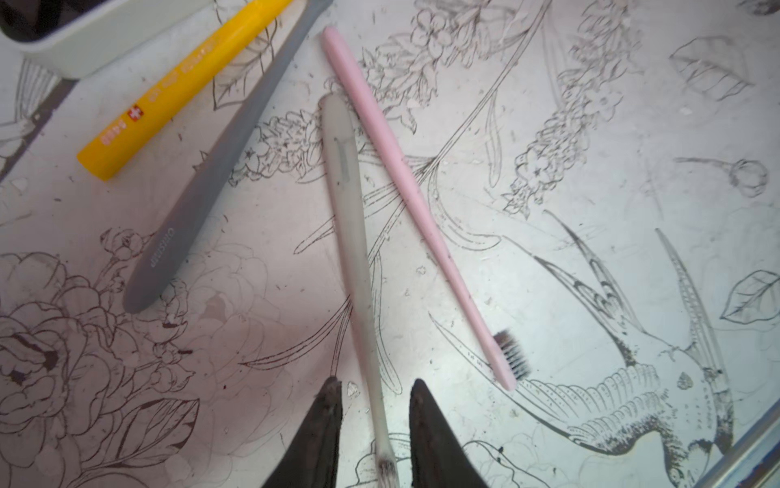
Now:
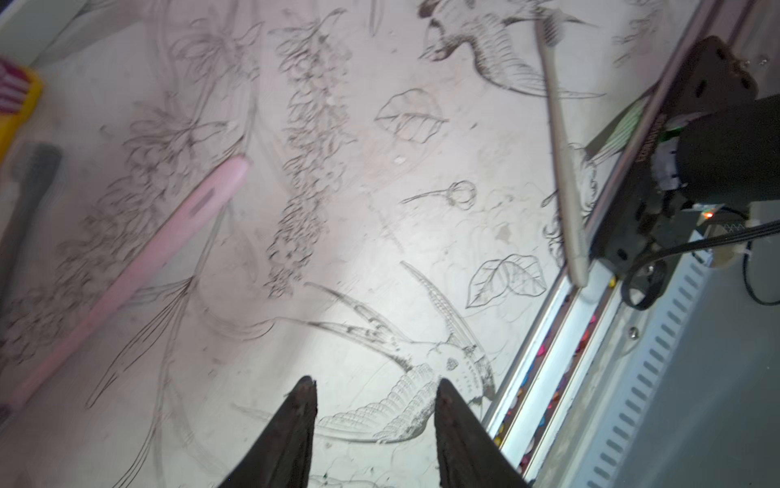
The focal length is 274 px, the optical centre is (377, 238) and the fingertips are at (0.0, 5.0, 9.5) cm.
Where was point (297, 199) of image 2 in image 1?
[562, 114]
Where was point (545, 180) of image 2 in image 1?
out of view
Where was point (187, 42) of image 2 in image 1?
out of view
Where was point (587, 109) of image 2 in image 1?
out of view
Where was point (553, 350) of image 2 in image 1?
out of view
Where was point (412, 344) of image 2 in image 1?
[642, 334]
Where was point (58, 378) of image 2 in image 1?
[282, 210]
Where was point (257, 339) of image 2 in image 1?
[477, 252]
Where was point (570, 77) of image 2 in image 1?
out of view
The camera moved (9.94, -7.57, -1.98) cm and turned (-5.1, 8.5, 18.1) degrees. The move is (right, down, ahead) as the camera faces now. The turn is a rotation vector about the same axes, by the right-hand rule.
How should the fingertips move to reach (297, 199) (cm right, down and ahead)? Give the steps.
Match in image 1: (562, 114)
Lens distortion: small
Corrected for the turn = (562, 114) rotated by (5.1, -8.5, -18.1) degrees = (468, 49)
Disparity in x = 468 - 297 = 171 px
Pixels from centre = 468 - 377 = 91 px
Depth = (focal length * move right - pixels from centre * move ahead) / disparity = (274 * 9.94 - 91 * (-1.98)) / 171 = (2723.56 - (-180.18)) / 171 = 2903.74 / 171 = 17.0 cm
Right of the camera = (x - centre x) * depth / focal length = (297 - 377) * 17.0 / 274 = -5.0 cm
Down from the camera = (y - centre y) * depth / focal length = (199 - 238) * 17.0 / 274 = -2.4 cm
Offset = (right, down, depth) - fingertips = (-5.0, -2.4, 17.0) - (0.0, 5.0, 9.5) = (-5.0, -7.4, 7.5) cm
Between the fingers? no
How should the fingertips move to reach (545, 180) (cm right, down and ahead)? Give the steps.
Match in image 1: out of view, so can't triangulate
Estimated depth: about 20.5 cm
Right of the camera: about 12.7 cm
Down from the camera: about -4.1 cm
Offset = (right, down, depth) - fingertips = (12.7, -4.1, 20.5) - (0.0, 5.0, 9.5) = (12.7, -9.1, 11.0) cm
Between the fingers? no
